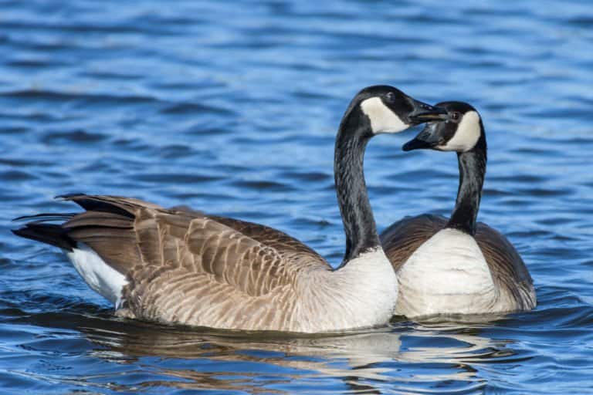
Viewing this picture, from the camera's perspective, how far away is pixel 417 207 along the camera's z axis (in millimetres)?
27656

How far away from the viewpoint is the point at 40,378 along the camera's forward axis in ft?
55.9

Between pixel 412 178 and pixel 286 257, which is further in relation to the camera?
pixel 412 178

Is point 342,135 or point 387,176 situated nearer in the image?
point 342,135

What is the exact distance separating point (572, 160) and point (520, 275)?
924 centimetres

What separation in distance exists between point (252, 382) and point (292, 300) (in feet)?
6.97

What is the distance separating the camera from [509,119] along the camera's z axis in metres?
33.7

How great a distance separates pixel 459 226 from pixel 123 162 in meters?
9.93

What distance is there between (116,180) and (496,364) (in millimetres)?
11125

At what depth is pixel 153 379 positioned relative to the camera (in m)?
16.9

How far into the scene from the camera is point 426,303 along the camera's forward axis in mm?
20141

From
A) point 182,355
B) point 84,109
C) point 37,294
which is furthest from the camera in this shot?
point 84,109

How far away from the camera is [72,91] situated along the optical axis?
35.3 metres

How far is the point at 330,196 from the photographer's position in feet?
93.0

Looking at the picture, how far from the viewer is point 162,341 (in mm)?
18766

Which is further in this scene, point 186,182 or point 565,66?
point 565,66

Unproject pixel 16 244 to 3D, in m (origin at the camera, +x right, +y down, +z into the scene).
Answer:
(-2.90, 0.49, 24.42)

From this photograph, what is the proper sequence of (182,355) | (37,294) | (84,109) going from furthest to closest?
(84,109) > (37,294) > (182,355)

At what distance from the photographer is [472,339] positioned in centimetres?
1925

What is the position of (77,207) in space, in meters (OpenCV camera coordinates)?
(-2.52, 0.11, 27.19)

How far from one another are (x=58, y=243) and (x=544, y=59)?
1973cm

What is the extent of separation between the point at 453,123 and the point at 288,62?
18.1m

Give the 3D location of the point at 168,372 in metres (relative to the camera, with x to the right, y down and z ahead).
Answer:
(-0.93, 1.27, 17.17)
